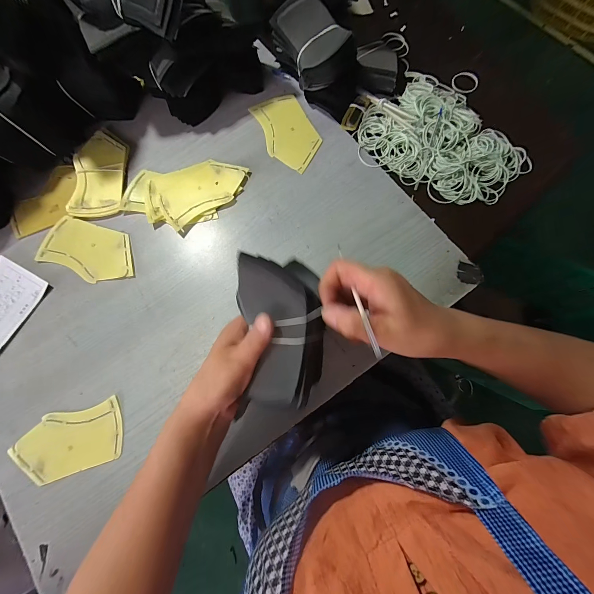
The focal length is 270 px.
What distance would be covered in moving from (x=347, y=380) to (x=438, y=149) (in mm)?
354

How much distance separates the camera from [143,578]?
22.4 cm

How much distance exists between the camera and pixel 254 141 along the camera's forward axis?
42.1 cm

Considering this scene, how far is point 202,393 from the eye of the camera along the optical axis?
249 millimetres

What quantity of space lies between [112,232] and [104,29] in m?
0.26

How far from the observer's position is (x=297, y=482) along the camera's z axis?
0.32 meters

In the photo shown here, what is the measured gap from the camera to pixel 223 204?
39.4 centimetres

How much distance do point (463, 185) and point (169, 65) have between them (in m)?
0.44

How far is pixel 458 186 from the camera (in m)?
0.38

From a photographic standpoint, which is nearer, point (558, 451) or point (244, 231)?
point (558, 451)

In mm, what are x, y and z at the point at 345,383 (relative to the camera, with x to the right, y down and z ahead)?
(58, 104, 322)

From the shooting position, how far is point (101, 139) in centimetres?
42.8

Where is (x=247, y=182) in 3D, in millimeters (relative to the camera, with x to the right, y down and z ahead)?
(-74, -172, 403)

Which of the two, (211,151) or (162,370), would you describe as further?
(211,151)

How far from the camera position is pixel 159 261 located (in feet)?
1.25

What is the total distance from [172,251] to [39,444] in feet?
0.93

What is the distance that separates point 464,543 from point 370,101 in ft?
1.76

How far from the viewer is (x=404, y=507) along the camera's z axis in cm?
20.2

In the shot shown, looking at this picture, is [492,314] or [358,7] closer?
[358,7]

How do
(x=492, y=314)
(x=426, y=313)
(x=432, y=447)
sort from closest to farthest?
(x=426, y=313)
(x=432, y=447)
(x=492, y=314)

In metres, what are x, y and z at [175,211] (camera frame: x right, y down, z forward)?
(-0.177, -0.124, 0.390)

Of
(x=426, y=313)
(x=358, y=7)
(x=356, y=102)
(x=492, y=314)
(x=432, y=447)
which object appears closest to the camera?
(x=426, y=313)

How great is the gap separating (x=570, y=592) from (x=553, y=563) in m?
0.01
